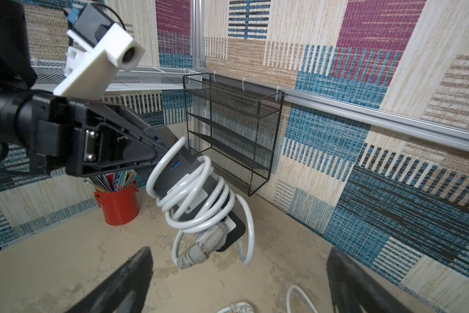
Moving straight along its axis, the tool tip reaches the level of the dark grey power strip at (237, 233) after 0.088m.
